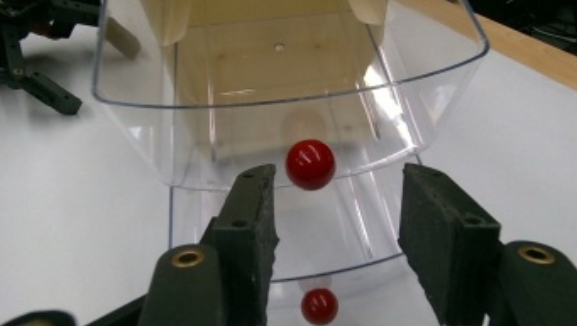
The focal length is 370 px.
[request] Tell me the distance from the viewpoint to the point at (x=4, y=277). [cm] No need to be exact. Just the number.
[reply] 22
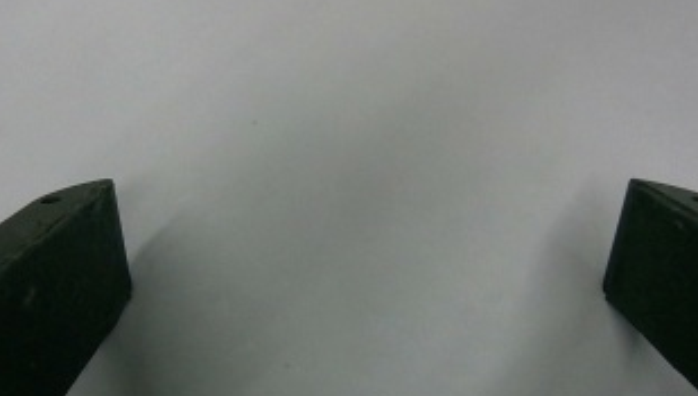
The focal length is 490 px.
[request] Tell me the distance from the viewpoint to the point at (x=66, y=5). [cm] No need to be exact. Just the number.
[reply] 16
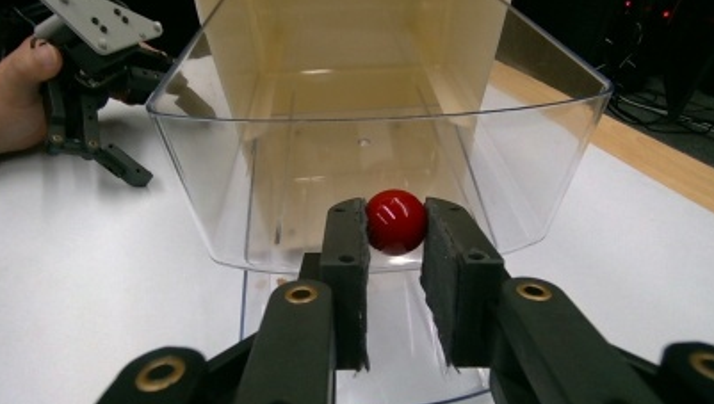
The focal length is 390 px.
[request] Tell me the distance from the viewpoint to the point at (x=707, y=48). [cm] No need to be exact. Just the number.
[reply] 142
